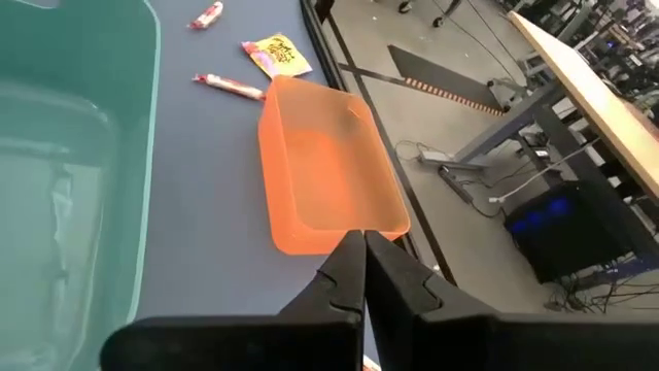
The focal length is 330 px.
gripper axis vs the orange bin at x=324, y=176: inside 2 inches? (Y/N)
N
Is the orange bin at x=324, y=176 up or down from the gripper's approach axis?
down
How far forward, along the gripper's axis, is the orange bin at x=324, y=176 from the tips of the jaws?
28 centimeters
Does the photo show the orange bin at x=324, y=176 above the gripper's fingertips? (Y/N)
Y
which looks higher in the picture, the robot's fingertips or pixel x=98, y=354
the robot's fingertips
